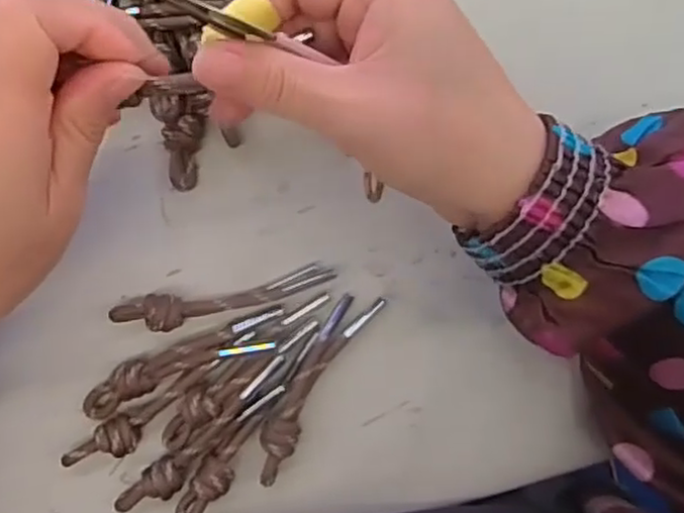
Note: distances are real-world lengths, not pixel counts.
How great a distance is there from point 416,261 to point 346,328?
0.045 metres

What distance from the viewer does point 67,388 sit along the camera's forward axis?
11.69 inches

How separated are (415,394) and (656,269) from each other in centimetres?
12.7

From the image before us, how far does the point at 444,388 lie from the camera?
12.36 inches

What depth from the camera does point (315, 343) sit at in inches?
11.83

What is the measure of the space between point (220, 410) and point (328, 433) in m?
0.050

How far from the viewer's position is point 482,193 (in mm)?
227

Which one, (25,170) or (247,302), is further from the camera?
(247,302)

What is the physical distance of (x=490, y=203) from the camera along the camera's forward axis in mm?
227

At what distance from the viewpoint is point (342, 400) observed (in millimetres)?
312

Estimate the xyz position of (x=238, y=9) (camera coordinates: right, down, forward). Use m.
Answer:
(-0.035, -0.083, 0.235)

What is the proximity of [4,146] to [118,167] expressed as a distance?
0.096 meters

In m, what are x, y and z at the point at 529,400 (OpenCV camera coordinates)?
(0.081, 0.062, 0.306)

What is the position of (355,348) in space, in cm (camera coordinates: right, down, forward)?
(0.6, 4.1, 31.3)

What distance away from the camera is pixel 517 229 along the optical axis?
0.229 meters

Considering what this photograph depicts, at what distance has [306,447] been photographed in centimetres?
30.7

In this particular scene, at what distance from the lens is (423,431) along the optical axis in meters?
0.313

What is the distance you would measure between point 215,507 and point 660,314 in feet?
0.635

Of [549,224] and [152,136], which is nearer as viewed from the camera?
[549,224]

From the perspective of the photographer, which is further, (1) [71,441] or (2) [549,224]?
(1) [71,441]

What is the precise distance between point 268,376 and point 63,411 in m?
0.089
